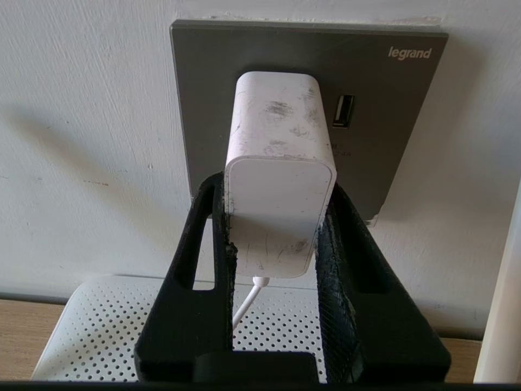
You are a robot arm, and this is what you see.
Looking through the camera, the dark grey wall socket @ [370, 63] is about 11.3 centimetres away.
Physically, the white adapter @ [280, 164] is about 6.9 centimetres in length.
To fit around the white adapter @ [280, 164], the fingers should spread 3.0 centimetres.
